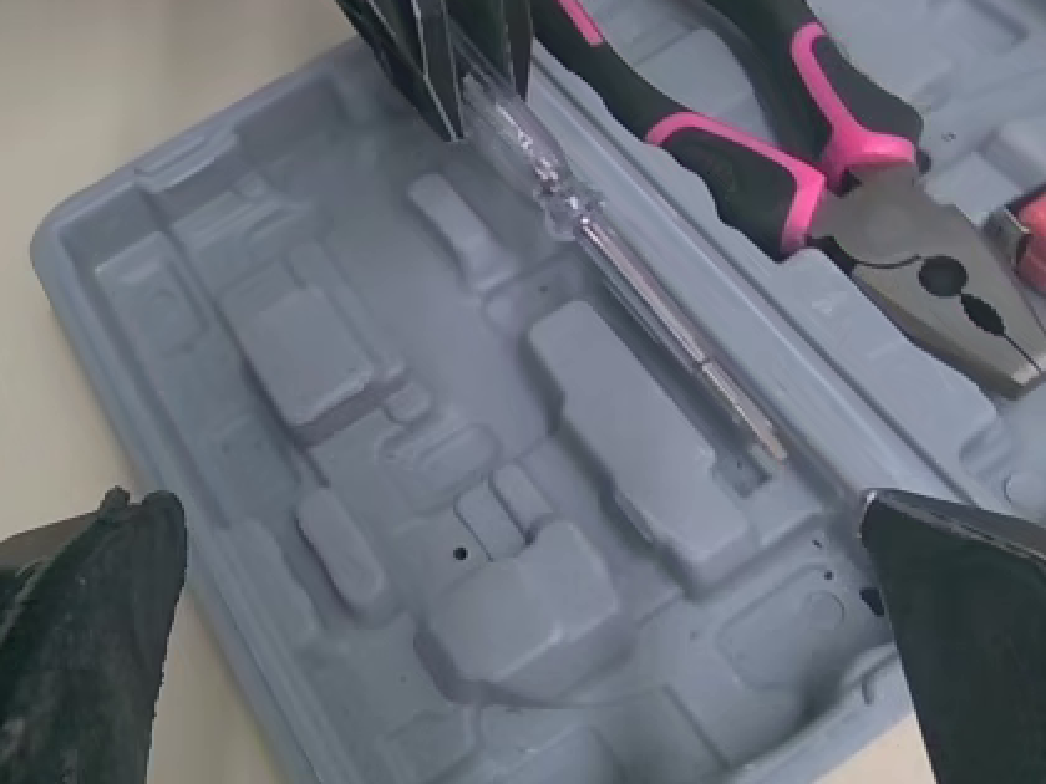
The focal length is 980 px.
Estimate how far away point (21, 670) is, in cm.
6.2
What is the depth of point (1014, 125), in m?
0.21
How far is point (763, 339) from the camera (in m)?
0.20
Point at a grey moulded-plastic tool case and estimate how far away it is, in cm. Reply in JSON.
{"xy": [544, 635], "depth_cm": 17.9}
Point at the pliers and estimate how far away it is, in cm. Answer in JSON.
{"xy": [915, 255], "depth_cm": 19.9}
